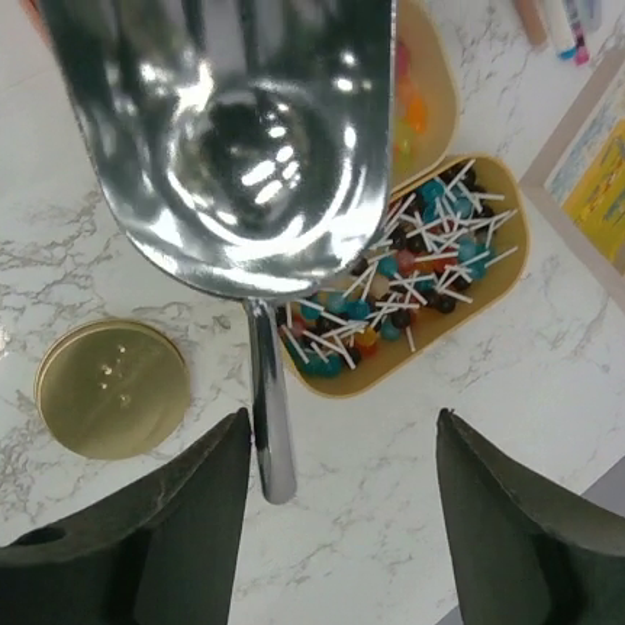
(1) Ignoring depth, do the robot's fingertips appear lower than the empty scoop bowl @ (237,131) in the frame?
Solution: Yes.
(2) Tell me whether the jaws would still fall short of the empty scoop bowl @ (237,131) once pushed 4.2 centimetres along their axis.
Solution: No.
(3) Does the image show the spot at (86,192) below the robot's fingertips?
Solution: No.
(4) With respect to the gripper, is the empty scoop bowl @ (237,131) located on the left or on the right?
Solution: Left.
